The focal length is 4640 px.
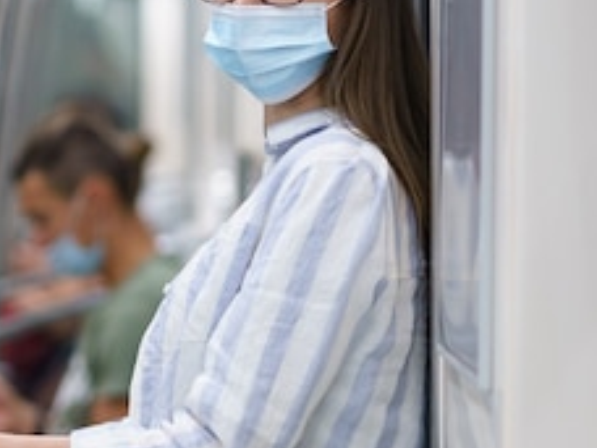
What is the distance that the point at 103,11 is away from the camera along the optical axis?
18.3m

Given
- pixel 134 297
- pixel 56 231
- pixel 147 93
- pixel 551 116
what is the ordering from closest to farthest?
pixel 551 116
pixel 134 297
pixel 56 231
pixel 147 93

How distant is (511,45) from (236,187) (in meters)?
4.45

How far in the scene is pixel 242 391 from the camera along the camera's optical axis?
3.54m

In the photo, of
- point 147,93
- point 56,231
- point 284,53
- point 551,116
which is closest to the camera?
point 551,116

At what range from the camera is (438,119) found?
3.57 metres

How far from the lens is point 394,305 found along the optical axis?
12.1 feet

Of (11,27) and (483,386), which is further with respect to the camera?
(11,27)

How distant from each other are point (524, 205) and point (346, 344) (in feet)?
1.83

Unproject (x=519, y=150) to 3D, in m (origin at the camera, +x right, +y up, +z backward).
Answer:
(0.15, 0.05, -3.10)

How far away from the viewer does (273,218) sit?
143 inches

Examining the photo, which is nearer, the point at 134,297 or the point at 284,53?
the point at 284,53

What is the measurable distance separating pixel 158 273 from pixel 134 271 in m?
0.87

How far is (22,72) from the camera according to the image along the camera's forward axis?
9280 mm

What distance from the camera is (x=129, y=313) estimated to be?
7.08 m

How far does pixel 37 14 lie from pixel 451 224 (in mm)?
6457

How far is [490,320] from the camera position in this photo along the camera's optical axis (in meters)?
3.17

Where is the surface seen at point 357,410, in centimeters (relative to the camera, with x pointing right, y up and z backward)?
(5, -15, -367)

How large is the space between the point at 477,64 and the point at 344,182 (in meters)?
0.40

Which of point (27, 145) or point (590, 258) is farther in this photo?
point (27, 145)

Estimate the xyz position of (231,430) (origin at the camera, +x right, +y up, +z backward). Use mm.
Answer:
(-51, -158, -3543)

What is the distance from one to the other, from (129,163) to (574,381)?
5787mm

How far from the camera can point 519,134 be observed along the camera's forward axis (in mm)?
3091
